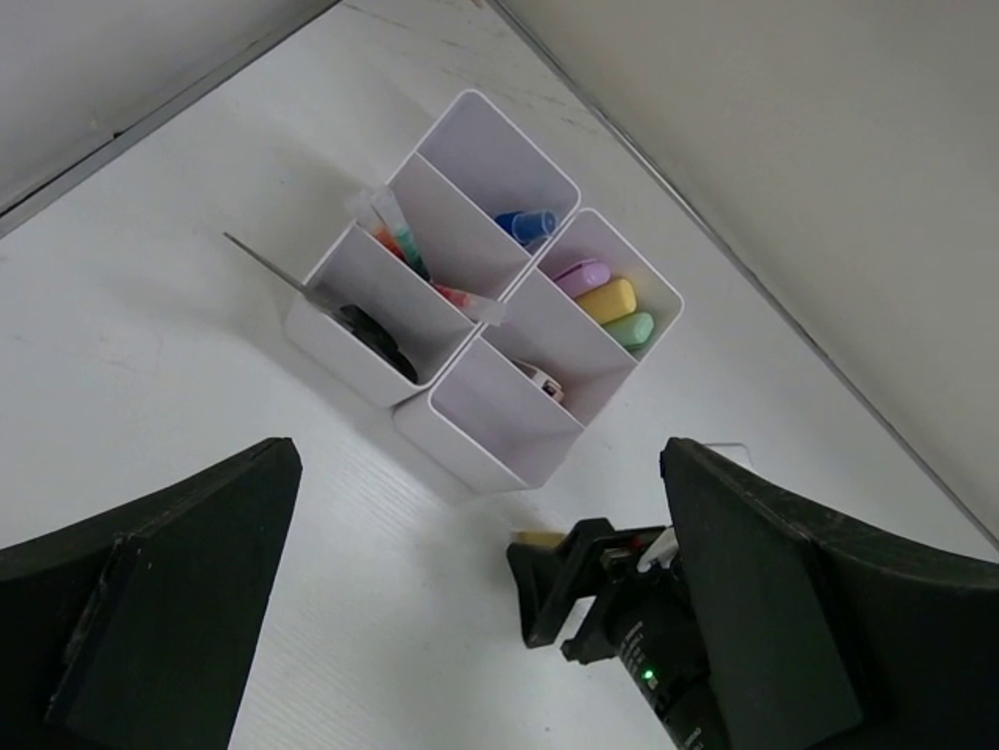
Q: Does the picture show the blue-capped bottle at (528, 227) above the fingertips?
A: yes
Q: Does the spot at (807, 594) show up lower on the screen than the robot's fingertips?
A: yes
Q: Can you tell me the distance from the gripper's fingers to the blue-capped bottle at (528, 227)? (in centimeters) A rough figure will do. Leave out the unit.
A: 27
